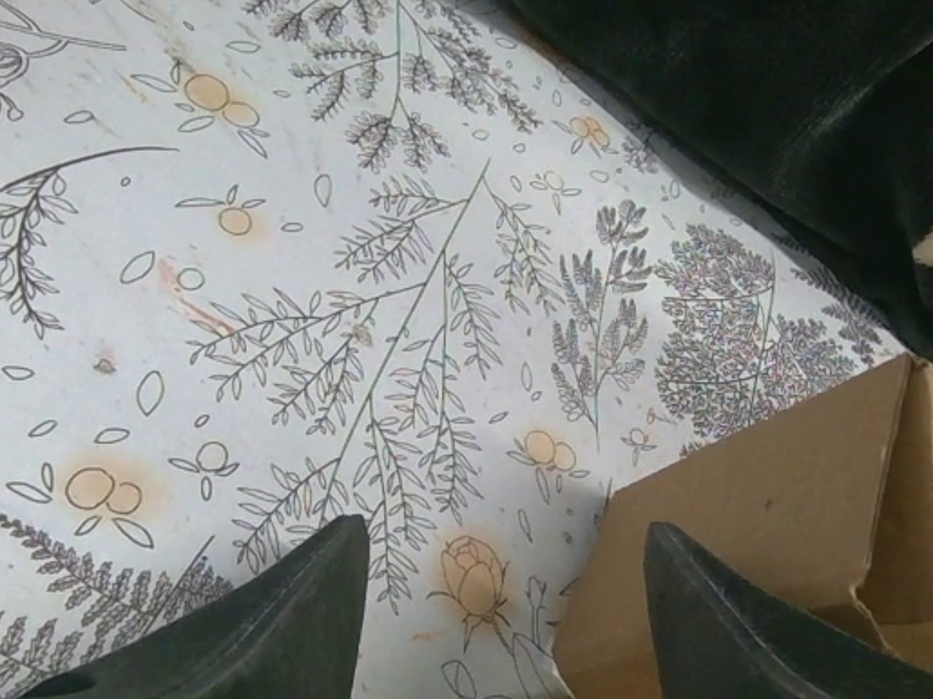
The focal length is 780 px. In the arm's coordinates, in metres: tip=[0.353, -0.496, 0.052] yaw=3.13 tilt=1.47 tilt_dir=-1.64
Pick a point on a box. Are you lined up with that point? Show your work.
Box: at (904, 506)
Going straight down, the gripper lands at: (429, 599)
Error right in the image ~ 0.055 m
Error up in the image ~ 0.000 m
Image right, in the arm's axes = (cos(yaw), sin(yaw)) = (cos(3.13), sin(3.13)) = (-1.000, 0.012)
Image up, in the arm's axes = (-sin(yaw), cos(yaw)) = (-0.012, -1.000)
Move = error right * image right + error up * image up = 0.055 * (-1.000, 0.012) + 0.000 * (-0.012, -1.000) = (-0.055, 0.001) m
New position = tip + move = (0.353, -0.496) + (-0.055, 0.001) = (0.298, -0.495) m
Distance to move = sqrt((-0.055)**2 + 0.001**2) = 0.055 m
Lined up (within 0.02 m)? 0.055 >= 0.02, so no
